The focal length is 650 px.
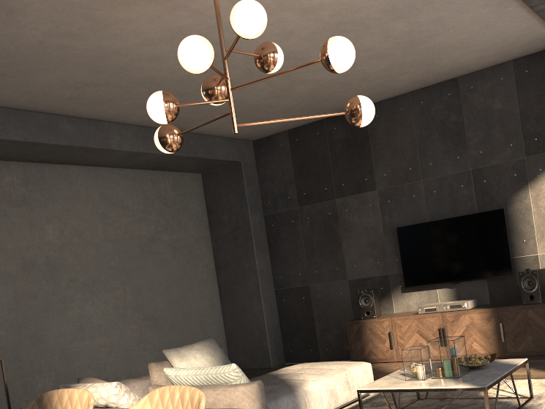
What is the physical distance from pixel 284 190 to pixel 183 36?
149 inches

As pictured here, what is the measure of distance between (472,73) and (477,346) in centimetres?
292

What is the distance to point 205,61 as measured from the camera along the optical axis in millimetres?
3452

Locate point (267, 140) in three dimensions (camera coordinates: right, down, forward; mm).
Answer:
(-64, -833, 8788)

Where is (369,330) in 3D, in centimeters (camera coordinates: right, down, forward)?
(111, 143, 723)

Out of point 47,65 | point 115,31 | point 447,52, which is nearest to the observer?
point 115,31

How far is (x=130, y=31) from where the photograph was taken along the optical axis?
4.85 metres

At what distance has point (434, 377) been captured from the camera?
4323 millimetres

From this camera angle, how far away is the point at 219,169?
29.2ft

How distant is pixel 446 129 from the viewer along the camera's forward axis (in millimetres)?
7276

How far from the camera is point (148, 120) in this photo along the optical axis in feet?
23.7

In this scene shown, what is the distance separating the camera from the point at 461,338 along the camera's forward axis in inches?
171

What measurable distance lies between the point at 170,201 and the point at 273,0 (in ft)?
14.2

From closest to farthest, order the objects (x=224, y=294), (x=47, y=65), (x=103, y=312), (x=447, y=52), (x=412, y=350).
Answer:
(x=412, y=350)
(x=47, y=65)
(x=447, y=52)
(x=103, y=312)
(x=224, y=294)

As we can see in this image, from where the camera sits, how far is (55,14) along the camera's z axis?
4417 millimetres

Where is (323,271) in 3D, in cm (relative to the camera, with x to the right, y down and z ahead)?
(66, 86, 823)

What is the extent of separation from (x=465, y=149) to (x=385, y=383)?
355 centimetres

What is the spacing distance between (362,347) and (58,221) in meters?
3.66

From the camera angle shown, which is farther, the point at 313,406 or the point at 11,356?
the point at 11,356

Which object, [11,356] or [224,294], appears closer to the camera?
[11,356]

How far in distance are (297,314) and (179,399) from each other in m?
6.31

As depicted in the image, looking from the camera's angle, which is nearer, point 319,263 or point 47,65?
point 47,65

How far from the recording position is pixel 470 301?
21.8 feet
